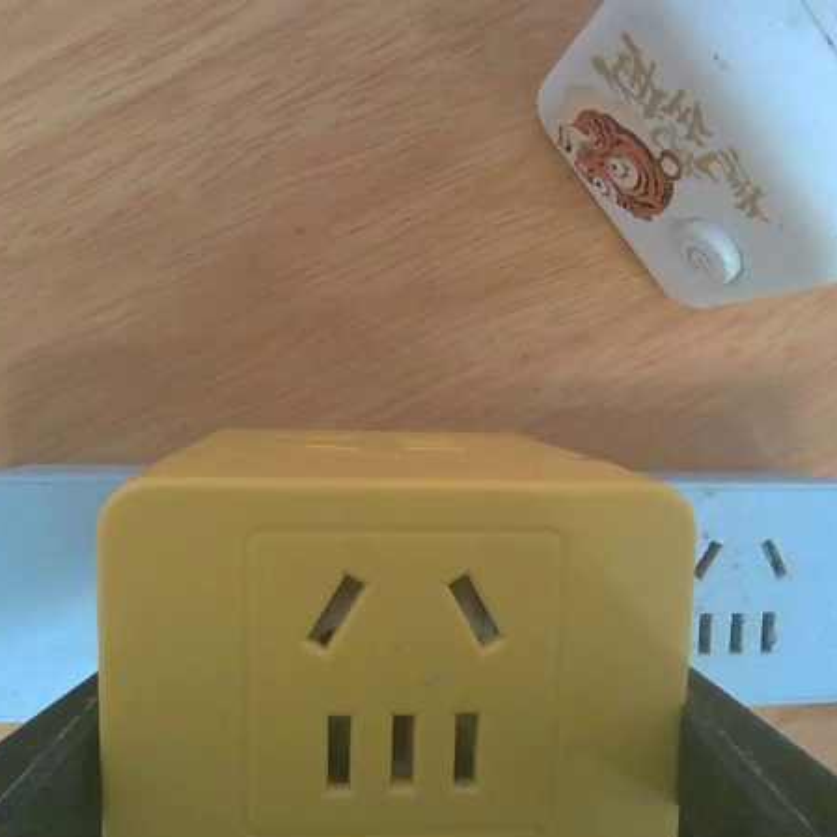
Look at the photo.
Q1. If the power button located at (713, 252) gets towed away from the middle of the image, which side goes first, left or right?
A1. right

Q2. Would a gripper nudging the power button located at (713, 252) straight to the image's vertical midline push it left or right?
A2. left

